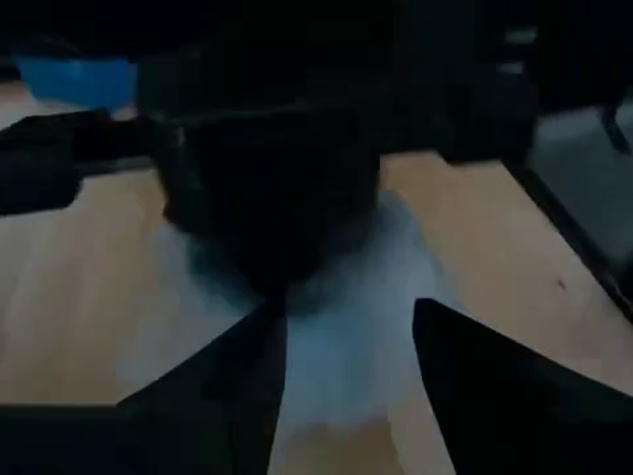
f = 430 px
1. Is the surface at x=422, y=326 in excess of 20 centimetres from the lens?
no
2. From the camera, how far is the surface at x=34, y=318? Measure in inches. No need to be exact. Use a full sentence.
The surface at x=34, y=318 lies at roughly 10 inches from the camera.
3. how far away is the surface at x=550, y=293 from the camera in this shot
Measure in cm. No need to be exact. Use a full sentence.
From the viewpoint of this photo, the surface at x=550, y=293 is 27 centimetres away.
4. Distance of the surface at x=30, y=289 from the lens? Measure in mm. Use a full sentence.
Along the camera's viewing axis, the surface at x=30, y=289 is 280 millimetres out.
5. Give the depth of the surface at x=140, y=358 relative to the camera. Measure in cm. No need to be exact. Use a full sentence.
The estimated depth of the surface at x=140, y=358 from the camera is 25 centimetres.
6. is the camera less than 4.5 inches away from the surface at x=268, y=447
yes
